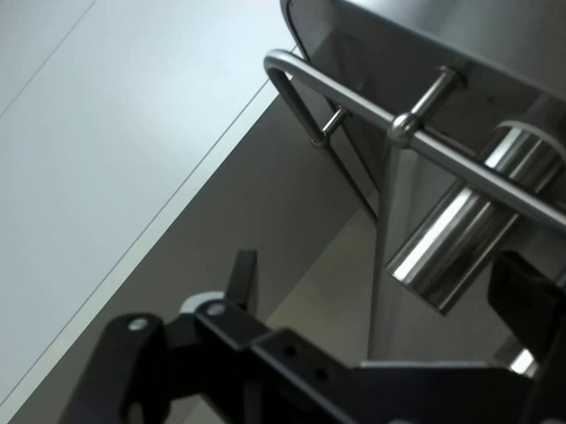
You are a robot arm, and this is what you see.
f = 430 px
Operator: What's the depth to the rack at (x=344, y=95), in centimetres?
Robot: about 19.8 centimetres
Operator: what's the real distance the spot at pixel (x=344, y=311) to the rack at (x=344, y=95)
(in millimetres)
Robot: about 527 millimetres
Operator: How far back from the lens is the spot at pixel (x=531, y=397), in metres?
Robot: about 0.075 metres
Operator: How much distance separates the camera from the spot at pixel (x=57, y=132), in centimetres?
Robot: about 49.9 centimetres
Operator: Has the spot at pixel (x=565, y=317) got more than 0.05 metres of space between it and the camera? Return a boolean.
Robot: true
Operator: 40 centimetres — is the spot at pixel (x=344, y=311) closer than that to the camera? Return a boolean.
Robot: false
